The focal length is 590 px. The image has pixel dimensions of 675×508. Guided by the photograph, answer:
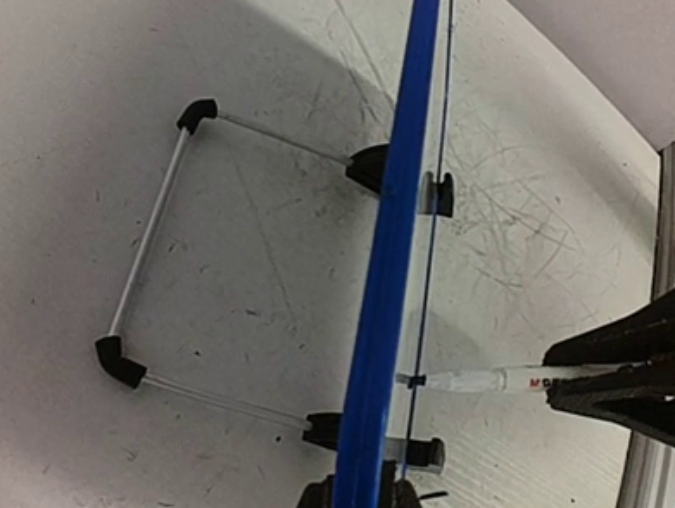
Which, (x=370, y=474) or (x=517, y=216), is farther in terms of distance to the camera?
(x=517, y=216)

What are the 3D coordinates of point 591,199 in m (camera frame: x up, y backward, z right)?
(0.046, -0.486, 0.225)

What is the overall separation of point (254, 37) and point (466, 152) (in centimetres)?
17.5

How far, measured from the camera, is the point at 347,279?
1.060ft

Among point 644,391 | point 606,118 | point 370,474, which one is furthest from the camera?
point 606,118

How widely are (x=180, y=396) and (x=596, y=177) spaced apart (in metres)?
0.43

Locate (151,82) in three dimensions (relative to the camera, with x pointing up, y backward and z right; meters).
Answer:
(0.096, -0.313, -0.107)

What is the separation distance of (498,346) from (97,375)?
0.24 metres

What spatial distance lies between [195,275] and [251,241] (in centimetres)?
3.8

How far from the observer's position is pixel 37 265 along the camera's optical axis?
0.793ft

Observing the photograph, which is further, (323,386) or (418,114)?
(323,386)

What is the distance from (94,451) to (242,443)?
2.65 inches

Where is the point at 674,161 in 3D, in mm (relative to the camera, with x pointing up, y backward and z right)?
(100, -591, 385)

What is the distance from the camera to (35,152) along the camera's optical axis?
261mm

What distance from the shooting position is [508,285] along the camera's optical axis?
15.19 inches

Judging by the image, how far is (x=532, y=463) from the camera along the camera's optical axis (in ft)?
1.09

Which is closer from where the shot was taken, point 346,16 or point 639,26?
point 346,16

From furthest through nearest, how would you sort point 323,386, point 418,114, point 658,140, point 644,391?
point 658,140 > point 323,386 > point 644,391 > point 418,114

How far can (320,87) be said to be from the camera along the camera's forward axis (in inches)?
14.86

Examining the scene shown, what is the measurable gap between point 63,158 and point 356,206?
0.17 metres

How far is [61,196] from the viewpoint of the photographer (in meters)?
0.26

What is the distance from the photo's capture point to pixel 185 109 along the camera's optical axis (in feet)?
1.03

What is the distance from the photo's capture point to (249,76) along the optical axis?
351 millimetres
